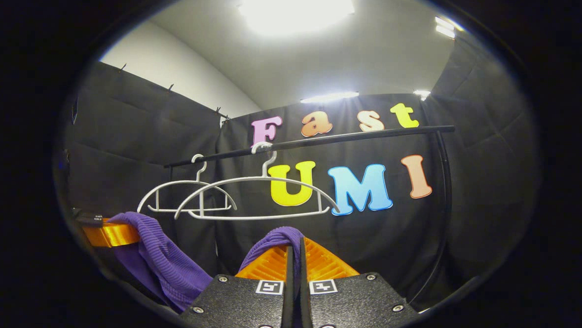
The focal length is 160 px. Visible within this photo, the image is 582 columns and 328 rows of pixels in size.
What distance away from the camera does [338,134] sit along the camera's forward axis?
3.301 feet

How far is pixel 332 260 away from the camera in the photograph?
9.1cm

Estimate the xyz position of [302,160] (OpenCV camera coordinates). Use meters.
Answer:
(0.071, -0.027, 1.008)

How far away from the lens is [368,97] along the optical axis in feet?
3.437

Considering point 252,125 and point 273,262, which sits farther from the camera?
point 252,125

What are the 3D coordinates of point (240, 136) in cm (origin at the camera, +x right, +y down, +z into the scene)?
(-41.7, -26.2, 125.5)

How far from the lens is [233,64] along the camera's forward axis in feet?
5.945

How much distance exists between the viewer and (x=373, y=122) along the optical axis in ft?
3.141

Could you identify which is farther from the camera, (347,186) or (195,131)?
(195,131)

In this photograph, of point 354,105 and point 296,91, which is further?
point 296,91

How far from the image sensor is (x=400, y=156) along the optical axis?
80.1 centimetres

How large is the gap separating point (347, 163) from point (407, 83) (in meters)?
2.462

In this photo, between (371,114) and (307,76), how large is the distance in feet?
5.375

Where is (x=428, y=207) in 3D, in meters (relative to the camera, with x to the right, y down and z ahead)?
(0.794, 0.285, 0.629)

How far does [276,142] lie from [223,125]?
25.28 inches

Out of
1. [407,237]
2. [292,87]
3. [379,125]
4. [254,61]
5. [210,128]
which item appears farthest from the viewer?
[292,87]

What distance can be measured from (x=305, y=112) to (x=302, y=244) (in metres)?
1.169

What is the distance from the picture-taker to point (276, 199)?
3.156 feet

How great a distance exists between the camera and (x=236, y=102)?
93.03 inches

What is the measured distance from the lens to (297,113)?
1.173 m

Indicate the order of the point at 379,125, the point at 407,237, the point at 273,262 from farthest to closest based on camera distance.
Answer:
1. the point at 379,125
2. the point at 407,237
3. the point at 273,262

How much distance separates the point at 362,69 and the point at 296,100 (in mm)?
1356

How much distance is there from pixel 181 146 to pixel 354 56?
2.344 metres
